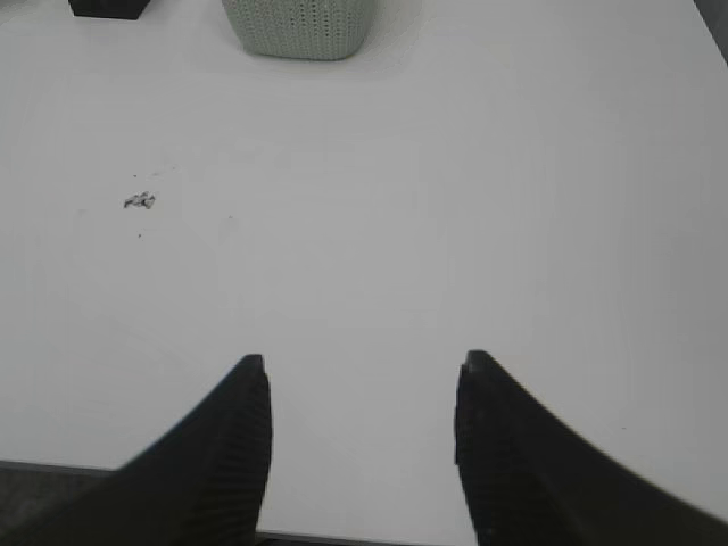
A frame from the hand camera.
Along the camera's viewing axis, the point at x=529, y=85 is 52.8 centimeters out.
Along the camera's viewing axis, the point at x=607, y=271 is 40.0 centimeters out.
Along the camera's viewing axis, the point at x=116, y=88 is 53.3 centimeters out.
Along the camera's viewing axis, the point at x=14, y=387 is 35.1 centimeters out.
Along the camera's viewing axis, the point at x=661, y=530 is 6.0 centimeters out.
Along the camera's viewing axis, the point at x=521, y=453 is 7.9 centimeters out.
